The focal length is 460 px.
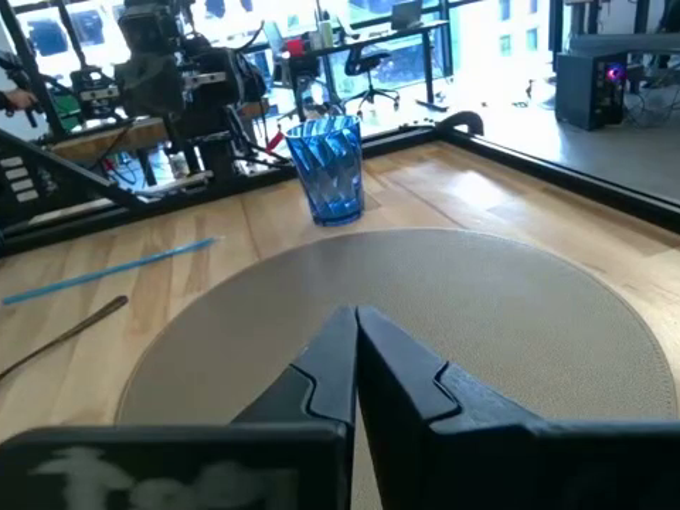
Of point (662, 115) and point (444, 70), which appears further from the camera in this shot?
point (444, 70)

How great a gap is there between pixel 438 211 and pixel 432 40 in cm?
474.9

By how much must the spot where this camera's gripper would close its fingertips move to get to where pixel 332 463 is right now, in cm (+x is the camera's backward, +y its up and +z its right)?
(7.6, 0.2, -0.6)

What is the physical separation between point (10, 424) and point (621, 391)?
418 millimetres

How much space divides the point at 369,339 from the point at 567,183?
51.4cm

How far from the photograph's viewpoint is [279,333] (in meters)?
0.379

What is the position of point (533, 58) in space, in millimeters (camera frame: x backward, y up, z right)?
(-4712, 1993, 1958)

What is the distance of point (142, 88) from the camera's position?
19.10 inches

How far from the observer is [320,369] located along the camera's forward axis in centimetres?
7.3

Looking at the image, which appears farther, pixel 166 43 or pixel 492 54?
pixel 492 54

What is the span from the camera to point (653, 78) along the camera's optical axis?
3181 millimetres

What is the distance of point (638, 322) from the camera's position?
0.320m

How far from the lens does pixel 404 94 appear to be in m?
4.799

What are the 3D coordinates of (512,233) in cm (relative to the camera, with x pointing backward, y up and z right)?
(-46.1, 2.2, 16.9)

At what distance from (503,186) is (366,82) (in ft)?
14.252

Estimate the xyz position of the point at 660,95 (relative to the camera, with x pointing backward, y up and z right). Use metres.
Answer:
(-3.233, 1.100, 2.211)

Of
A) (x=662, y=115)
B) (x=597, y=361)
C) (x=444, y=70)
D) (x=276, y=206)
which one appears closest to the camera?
(x=597, y=361)

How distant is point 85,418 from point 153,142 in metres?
1.472

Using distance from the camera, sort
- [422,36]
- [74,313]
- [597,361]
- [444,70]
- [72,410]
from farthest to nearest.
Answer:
[444,70]
[422,36]
[74,313]
[72,410]
[597,361]

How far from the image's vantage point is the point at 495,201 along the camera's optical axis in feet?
1.744

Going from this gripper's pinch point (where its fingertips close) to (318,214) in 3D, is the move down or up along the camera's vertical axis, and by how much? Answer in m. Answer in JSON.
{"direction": "up", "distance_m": 0.067}

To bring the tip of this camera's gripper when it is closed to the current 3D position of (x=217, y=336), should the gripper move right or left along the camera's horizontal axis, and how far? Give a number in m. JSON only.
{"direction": "left", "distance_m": 0.111}

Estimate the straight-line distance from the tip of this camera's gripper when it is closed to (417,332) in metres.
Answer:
0.250

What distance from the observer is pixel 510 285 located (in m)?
0.382

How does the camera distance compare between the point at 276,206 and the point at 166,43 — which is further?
the point at 276,206

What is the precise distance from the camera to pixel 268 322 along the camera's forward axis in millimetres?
397

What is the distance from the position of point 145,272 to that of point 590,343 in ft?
1.488
